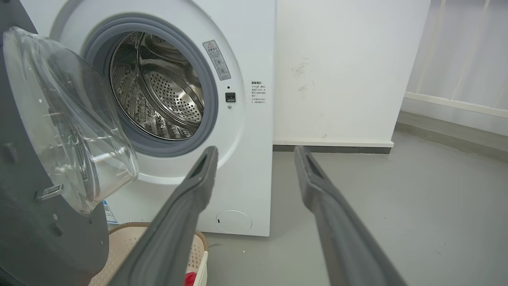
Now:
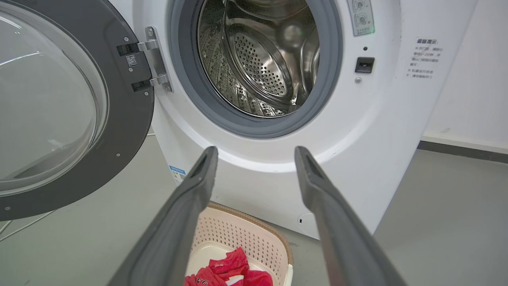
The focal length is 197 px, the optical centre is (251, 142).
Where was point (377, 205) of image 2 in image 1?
[265, 192]
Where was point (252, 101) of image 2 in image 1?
[171, 128]
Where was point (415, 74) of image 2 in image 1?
[256, 101]
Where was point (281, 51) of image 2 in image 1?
[192, 86]
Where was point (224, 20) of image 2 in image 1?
[137, 60]
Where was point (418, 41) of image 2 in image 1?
[252, 82]
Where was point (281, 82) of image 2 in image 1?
[196, 111]
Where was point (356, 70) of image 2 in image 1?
[226, 101]
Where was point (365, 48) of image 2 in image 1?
[228, 87]
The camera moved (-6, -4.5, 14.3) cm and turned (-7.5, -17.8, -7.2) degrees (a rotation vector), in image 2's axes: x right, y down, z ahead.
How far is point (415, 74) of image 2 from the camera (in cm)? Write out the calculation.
Match in image 1: (256, 101)
Lens distortion: too large to triangulate
Depth ≈ 24.8 cm
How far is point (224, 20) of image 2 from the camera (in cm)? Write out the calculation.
Match in image 1: (137, 60)
Lens distortion: small
Without the rotation = (137, 60) rotated by (7.5, 17.8, 7.2) degrees = (215, 30)
Shift in y = 30 - 20 = 10 px
Pixels from centre = 30 - 142 = -112 px
Depth = (focal length × move down - pixels from centre × move ahead) / shift = (197 × (-4.5) - (-112) × 14.3) / 10 = (-886.5 - (-1601.6)) / 10 = 715.1 / 10 = 71.5 cm
